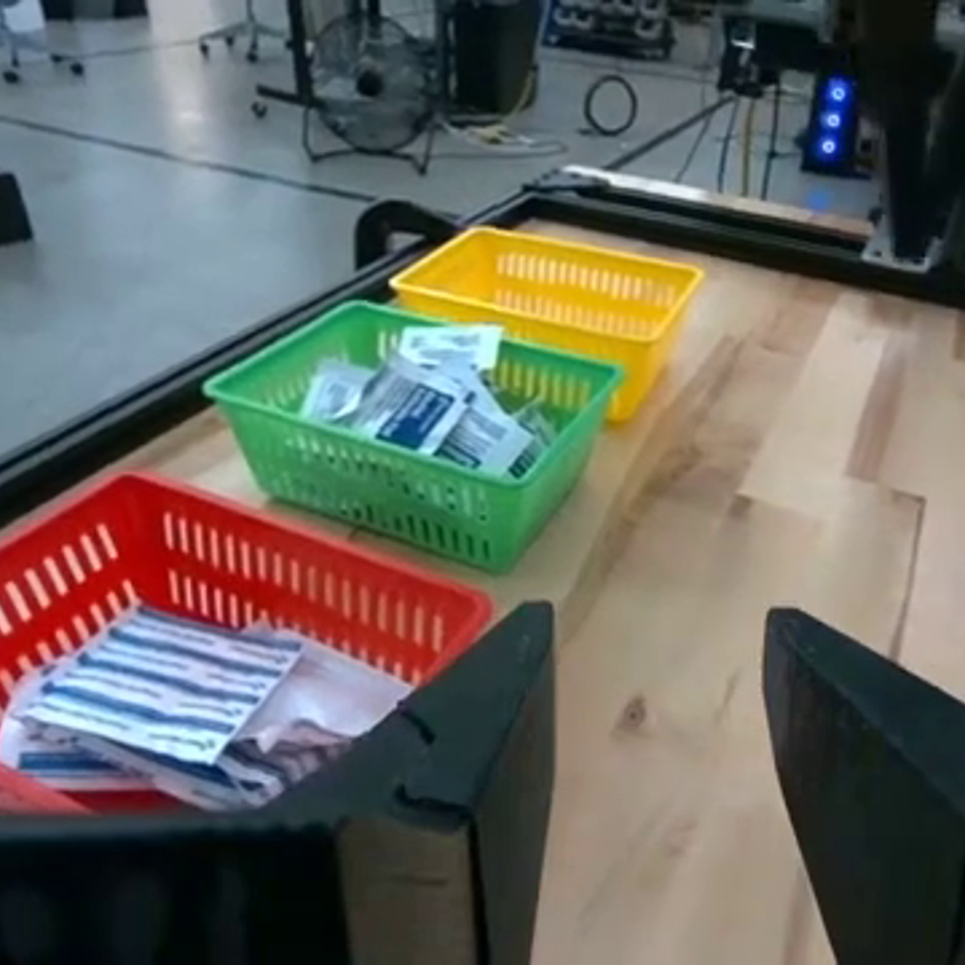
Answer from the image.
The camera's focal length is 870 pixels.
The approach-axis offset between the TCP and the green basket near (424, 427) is 25.0 cm.
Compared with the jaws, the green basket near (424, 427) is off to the left.
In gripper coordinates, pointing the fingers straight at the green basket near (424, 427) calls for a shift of 7.9 cm to the left and 4.3 cm down.
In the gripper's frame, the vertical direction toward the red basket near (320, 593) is down.
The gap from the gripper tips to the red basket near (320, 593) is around 21.3 cm.
